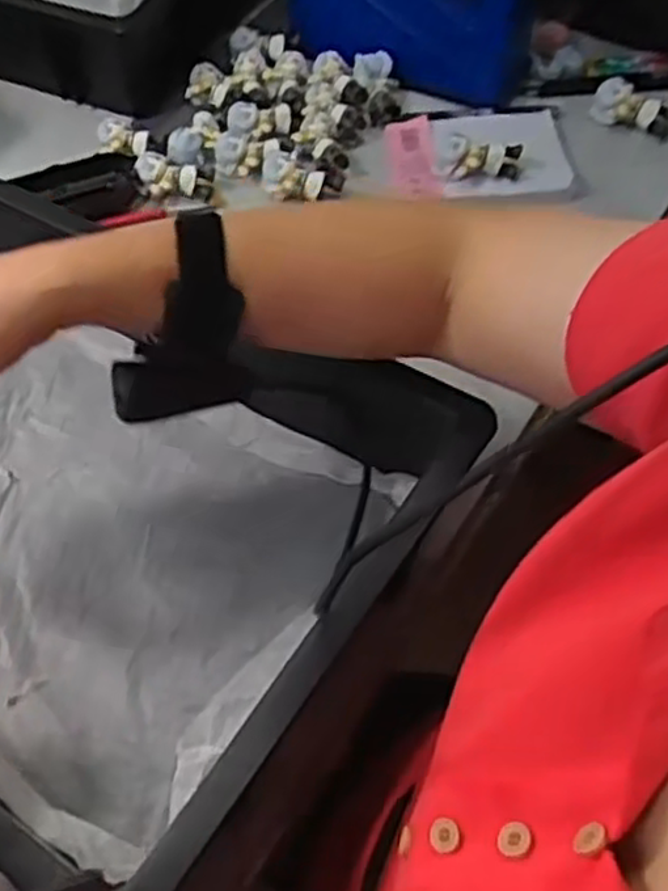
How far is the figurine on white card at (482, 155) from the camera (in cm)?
64.1
